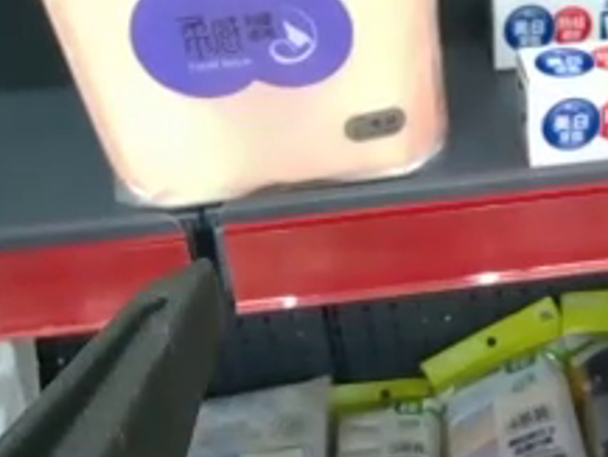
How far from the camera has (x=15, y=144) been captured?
0.509m

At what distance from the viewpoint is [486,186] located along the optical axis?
0.409 metres

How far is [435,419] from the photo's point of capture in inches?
31.15

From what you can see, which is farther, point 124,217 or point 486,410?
point 486,410

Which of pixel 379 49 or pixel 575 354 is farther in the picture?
pixel 575 354

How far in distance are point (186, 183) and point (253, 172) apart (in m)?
0.030

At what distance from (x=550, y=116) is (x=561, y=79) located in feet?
0.054

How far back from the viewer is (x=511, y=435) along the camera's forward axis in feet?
2.331

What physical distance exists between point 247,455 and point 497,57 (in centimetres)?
43.4

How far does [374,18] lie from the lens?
38.3cm

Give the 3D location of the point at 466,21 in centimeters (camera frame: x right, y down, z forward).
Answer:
(9.1, -11.6, 52.9)

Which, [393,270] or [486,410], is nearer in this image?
[393,270]

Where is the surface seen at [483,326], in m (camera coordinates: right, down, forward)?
(0.159, 0.088, 0.820)

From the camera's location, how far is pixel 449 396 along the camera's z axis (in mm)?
792

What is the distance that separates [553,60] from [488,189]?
63mm

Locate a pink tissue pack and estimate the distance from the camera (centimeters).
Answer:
(225, 4), 38.0 centimeters

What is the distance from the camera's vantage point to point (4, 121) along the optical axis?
530 mm

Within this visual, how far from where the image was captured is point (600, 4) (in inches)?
18.34
